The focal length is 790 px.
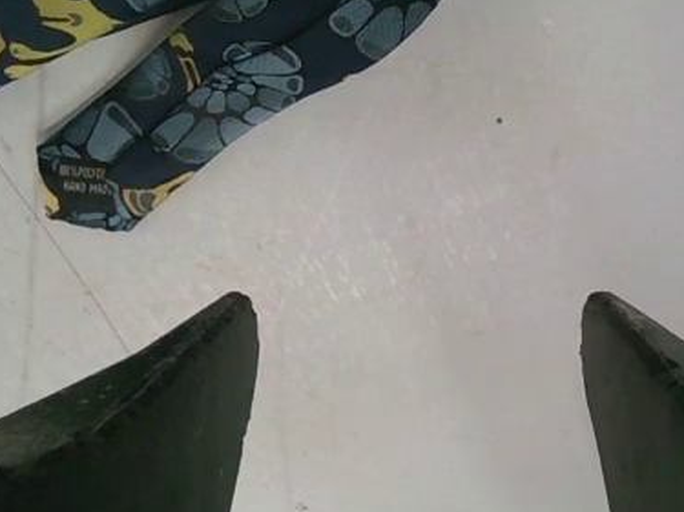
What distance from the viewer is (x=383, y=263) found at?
242 millimetres

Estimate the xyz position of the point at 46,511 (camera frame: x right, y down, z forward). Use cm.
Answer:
(-2.5, 2.2, 7.2)

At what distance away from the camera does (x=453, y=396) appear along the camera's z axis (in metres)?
0.264

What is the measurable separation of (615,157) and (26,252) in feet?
0.597

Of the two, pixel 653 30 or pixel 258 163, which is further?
pixel 258 163

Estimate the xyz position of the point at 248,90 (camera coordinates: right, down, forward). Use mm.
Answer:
(-23, -42, 200)

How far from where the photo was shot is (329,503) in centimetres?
29.5

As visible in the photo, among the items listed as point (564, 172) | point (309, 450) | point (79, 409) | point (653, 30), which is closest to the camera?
point (79, 409)

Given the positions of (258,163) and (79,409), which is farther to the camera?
(258,163)

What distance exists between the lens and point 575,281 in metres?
0.237

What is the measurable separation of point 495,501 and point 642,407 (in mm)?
195

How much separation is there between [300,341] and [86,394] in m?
0.161

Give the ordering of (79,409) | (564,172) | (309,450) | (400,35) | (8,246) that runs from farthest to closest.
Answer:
(309,450) → (8,246) → (564,172) → (400,35) → (79,409)

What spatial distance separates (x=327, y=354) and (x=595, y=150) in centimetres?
10.8

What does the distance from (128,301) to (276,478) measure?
85mm

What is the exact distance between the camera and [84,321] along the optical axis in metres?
0.266

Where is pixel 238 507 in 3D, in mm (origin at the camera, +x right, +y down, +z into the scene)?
(-37, 93, 300)

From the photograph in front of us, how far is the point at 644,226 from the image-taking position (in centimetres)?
22.6

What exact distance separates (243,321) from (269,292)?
0.110 metres

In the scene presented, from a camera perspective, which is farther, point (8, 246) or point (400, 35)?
point (8, 246)

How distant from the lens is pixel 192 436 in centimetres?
11.2

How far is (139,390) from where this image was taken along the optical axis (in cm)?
10.1

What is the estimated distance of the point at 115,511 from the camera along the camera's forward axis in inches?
3.40
